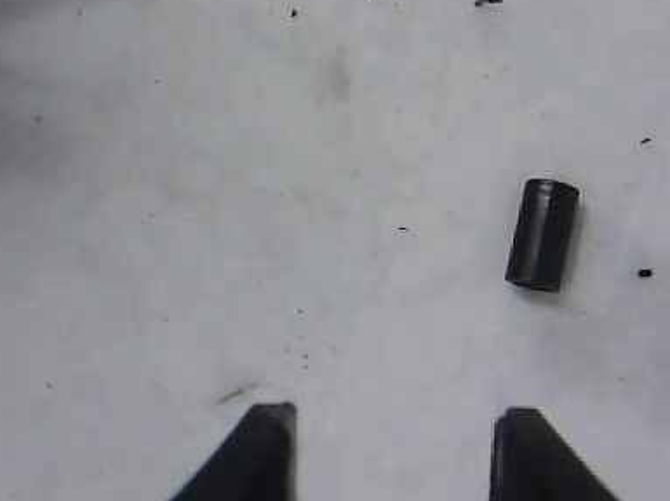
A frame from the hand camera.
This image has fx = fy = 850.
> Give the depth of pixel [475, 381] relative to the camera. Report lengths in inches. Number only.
11.1
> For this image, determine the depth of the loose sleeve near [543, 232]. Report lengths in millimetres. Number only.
269
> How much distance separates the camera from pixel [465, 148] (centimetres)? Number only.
29.7
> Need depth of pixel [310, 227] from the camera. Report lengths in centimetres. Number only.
30.3
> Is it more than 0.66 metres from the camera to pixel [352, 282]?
no
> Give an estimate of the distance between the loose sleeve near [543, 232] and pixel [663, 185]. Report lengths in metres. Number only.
0.048
